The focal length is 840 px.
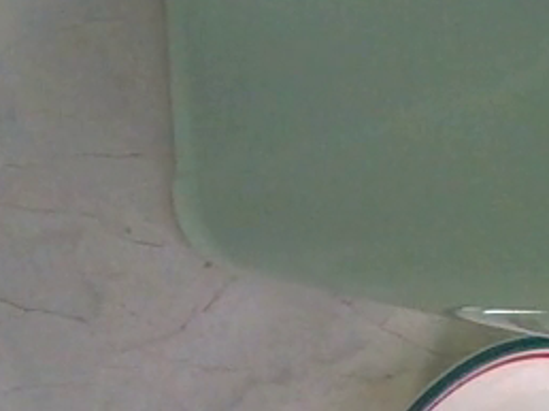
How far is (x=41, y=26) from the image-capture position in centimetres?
20.7

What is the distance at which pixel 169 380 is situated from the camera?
22.0cm

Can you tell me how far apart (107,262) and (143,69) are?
51mm

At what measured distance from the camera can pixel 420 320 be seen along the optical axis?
0.267 m

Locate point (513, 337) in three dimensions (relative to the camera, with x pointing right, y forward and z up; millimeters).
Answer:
(82, 286, -45)

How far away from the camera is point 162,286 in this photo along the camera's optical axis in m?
0.220

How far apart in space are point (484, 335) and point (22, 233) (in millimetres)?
159

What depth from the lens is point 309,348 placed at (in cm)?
24.4

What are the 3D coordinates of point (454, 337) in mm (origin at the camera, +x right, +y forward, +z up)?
(59, 275, -44)

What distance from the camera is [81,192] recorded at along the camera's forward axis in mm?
210

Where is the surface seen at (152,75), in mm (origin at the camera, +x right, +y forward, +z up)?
(-32, 221, 33)

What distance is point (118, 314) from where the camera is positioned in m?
0.213

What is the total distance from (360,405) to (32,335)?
10.5 centimetres

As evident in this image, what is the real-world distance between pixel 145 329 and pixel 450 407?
0.108m

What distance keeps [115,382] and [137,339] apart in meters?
0.012

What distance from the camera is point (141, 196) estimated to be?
8.59 inches

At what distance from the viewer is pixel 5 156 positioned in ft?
0.656

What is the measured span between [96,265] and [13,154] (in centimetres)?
3.4
